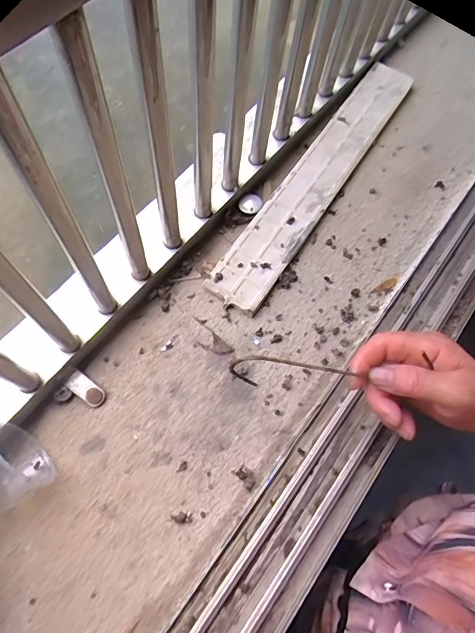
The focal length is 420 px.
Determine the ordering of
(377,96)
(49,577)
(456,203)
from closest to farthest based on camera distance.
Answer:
(49,577) < (456,203) < (377,96)

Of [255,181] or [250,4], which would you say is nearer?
[250,4]

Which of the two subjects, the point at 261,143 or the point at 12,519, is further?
the point at 261,143

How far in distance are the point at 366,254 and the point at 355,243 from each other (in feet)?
0.058

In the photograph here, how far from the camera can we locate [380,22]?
1.820 ft

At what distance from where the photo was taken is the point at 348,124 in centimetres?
53.3

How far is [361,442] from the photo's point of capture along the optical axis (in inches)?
14.23

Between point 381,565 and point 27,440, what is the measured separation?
1.056 ft

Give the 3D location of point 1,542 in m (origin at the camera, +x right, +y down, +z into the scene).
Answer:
(-0.201, 0.192, 0.354)

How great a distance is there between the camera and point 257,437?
39.4 cm

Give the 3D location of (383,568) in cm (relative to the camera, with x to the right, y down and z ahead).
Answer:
(11.4, 19.7, 32.5)

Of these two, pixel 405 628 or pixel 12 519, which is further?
pixel 12 519

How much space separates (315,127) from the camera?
1.765ft

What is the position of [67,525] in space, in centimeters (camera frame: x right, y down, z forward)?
(-14.7, 18.0, 35.9)

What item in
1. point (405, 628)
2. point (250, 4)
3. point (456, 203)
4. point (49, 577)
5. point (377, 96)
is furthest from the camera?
point (377, 96)

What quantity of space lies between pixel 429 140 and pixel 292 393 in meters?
0.379

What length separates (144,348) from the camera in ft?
1.406

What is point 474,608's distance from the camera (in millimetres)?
237

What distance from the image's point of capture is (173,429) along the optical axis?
1.290 feet

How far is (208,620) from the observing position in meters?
0.318

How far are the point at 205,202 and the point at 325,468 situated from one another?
287 mm

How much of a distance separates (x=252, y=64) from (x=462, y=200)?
11.36 inches

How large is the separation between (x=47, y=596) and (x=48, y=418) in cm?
14.6
